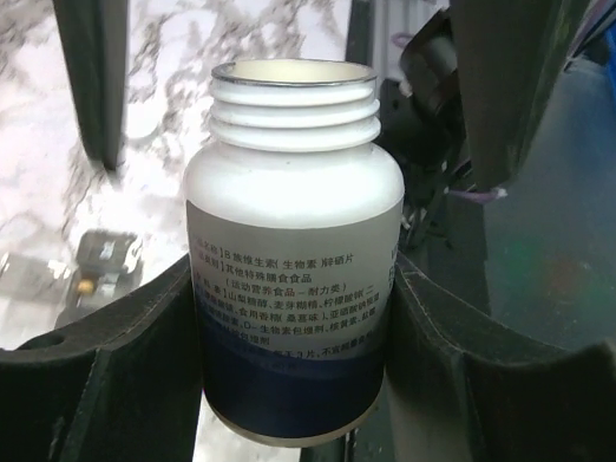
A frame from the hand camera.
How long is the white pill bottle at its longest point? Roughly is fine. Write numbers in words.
nine centimetres
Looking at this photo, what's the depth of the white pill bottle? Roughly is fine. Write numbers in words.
nine centimetres
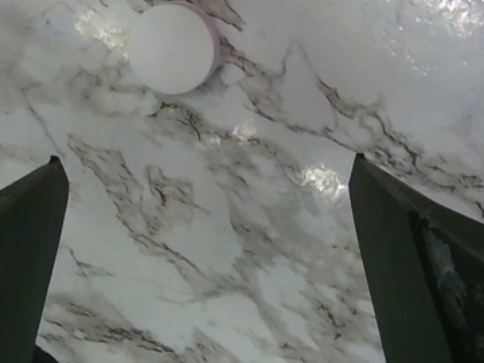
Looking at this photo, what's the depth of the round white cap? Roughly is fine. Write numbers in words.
twenty-two centimetres
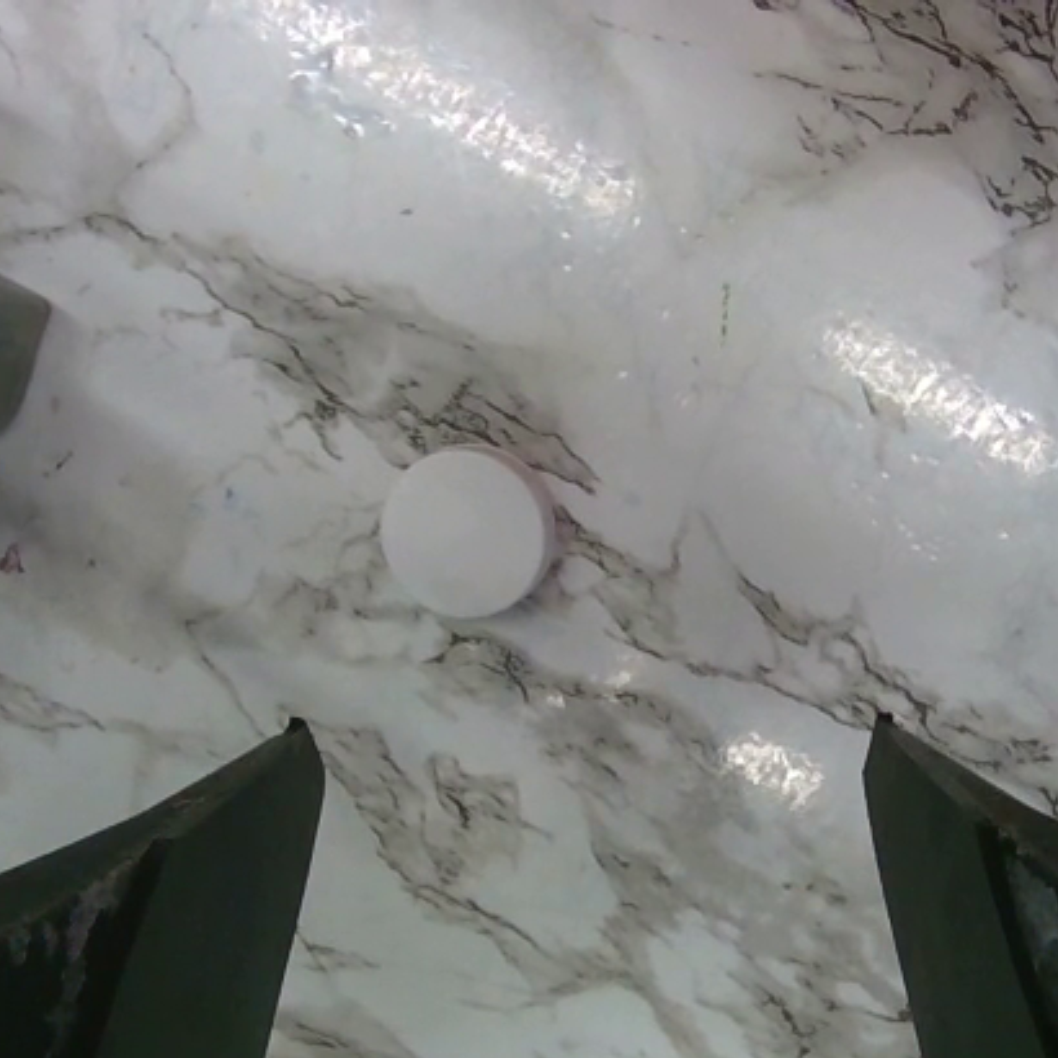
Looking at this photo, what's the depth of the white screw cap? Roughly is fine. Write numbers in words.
twenty-three centimetres
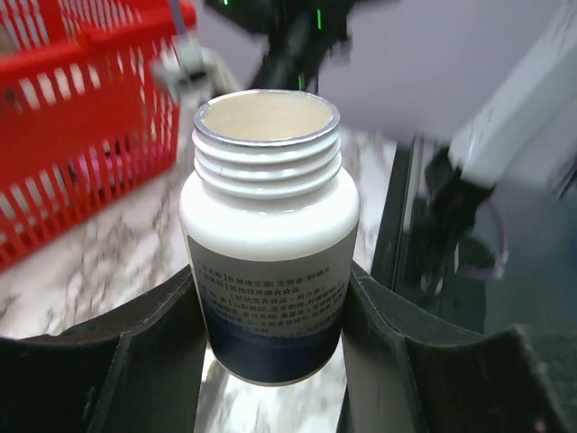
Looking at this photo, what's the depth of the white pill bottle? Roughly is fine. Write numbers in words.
eight centimetres
